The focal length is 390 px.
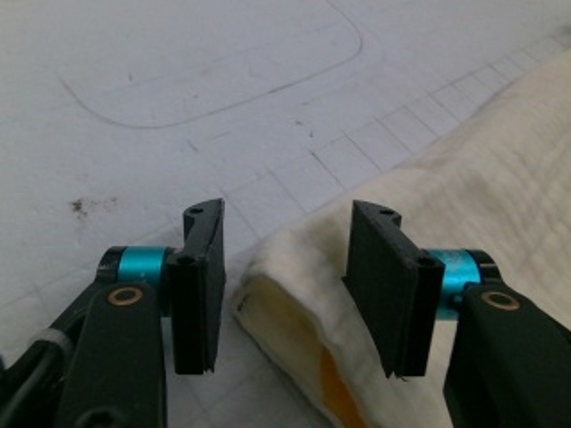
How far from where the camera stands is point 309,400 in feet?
0.324

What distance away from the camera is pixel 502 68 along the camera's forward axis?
0.733 ft

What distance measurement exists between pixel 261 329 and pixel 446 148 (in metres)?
0.111

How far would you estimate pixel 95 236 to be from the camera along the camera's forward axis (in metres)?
0.104

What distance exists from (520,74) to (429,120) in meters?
0.089

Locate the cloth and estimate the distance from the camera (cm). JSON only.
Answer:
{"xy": [496, 214], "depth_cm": 13.7}

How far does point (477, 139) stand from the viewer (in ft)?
0.532

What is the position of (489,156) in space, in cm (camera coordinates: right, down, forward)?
(7.7, -2.2, 15.5)

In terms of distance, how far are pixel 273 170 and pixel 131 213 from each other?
5.1 cm

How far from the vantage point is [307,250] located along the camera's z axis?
9.7 cm

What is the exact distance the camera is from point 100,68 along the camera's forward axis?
138mm

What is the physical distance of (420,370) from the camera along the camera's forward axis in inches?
3.00

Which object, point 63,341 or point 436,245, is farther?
point 436,245

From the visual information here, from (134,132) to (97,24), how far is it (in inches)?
2.40

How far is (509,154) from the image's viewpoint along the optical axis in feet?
0.531

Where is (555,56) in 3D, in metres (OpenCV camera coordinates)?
(0.163, -0.096, 0.250)

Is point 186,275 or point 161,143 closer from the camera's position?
point 186,275

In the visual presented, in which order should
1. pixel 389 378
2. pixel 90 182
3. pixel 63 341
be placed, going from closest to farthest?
pixel 63 341
pixel 389 378
pixel 90 182
